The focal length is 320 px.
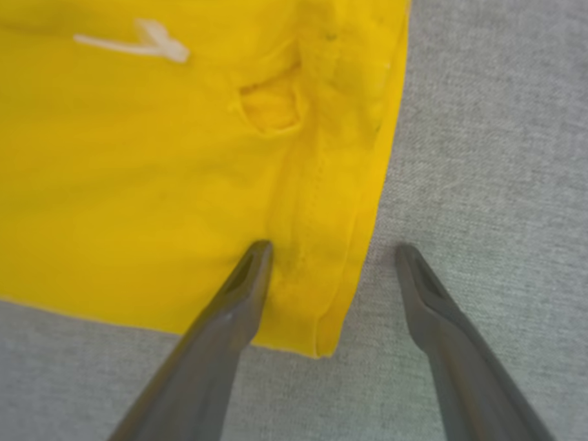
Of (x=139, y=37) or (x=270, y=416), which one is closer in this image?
(x=139, y=37)

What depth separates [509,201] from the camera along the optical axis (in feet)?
0.280

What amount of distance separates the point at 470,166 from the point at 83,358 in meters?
0.136

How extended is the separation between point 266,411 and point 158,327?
0.045m

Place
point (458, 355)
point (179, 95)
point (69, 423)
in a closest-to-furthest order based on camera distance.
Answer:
point (458, 355) < point (179, 95) < point (69, 423)

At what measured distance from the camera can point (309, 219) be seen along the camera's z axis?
0.086 meters

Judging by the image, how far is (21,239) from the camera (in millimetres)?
99

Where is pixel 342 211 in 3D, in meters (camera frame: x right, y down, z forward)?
(0.013, -0.002, 0.085)

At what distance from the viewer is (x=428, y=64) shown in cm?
8.3

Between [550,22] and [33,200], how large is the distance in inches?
6.12

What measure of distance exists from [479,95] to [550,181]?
3.2cm

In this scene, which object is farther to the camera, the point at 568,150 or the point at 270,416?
the point at 270,416

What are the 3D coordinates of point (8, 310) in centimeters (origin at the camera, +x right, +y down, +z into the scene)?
(-9.4, 2.9, 10.8)

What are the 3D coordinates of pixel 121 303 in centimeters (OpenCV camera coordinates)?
(-5.3, 2.6, 10.2)

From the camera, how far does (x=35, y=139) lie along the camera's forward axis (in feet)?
0.307

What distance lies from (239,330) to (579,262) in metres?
0.099

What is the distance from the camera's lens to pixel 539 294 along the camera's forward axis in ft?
0.290

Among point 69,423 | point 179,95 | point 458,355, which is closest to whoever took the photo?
point 458,355

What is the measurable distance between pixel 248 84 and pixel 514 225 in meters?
0.085

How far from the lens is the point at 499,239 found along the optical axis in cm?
8.7

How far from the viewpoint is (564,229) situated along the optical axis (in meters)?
0.085

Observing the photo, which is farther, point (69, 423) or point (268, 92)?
point (69, 423)

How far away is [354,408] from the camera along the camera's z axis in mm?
102
